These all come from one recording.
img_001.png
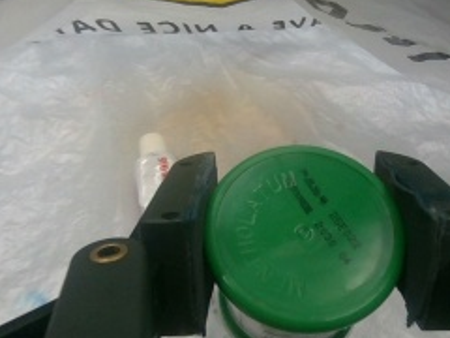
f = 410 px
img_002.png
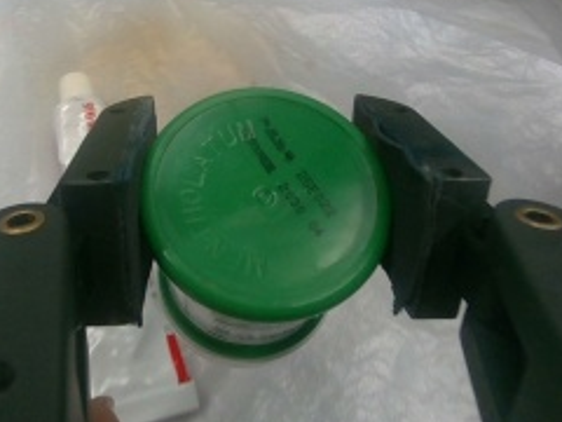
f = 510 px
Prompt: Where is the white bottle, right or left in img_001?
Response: left

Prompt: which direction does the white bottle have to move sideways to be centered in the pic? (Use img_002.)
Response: right

